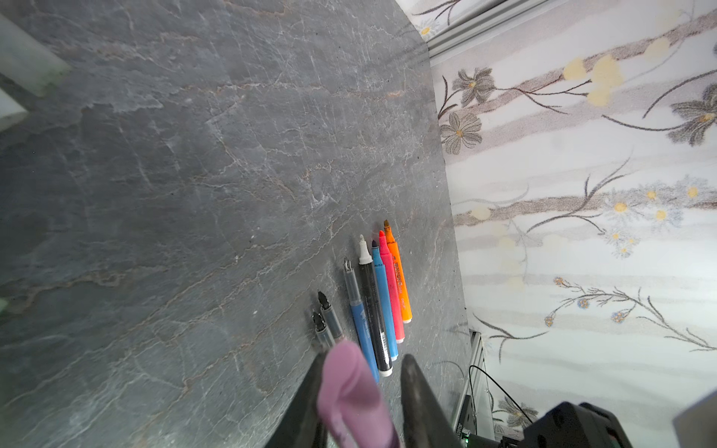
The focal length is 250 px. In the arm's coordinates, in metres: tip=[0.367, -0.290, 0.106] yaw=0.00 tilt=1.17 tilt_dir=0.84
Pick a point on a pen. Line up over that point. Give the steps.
Pen: at (367, 276)
Spot straight below the gripper: (233, 343)
Offset right in the picture ≈ 0.119 m
Offset up in the picture ≈ 0.042 m
Picture right, in the arm's axes = (cos(yaw), sin(yaw)) = (cos(0.00), sin(0.00)) = (1.000, 0.000)
Picture up, in the arm's axes = (-sin(yaw), cos(yaw)) = (0.000, 1.000)
Move = offset right * picture right + offset up * picture up = 0.119 * (1.000, 0.000) + 0.042 * (0.000, 1.000) = (0.119, 0.042) m
Goal = tip + move = (0.367, -0.290) + (0.119, 0.042) = (0.486, -0.248) m
Length of the move = sqrt(0.119^2 + 0.042^2) = 0.126 m
Already lined up (within 0.02 m)? 0.126 >= 0.02, so no
